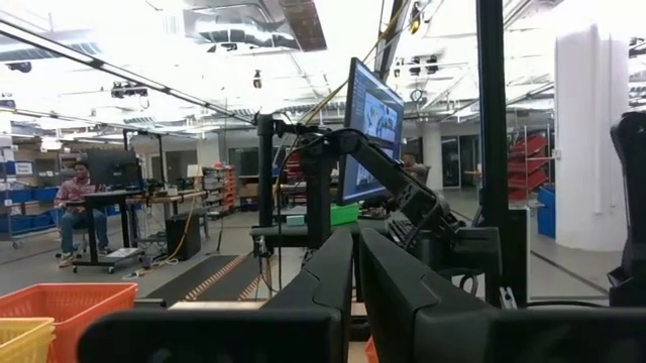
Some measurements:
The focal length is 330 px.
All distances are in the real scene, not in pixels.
Straight-line distance, pixel 72,218 to pixel 220,128: 2.31 m.
Of pixel 363,212 and pixel 391,290, the one sitting further away is pixel 363,212.
The distance between the camera and pixel 198,31 comes out to 3.22 m.
From the viewpoint of this photo, pixel 72,218 is 3.64 m away.
Of pixel 84,190 and pixel 220,128, the more remote from the camera is pixel 220,128.
The distance from pixel 363,212 to pixel 391,290 is 1.19 m.
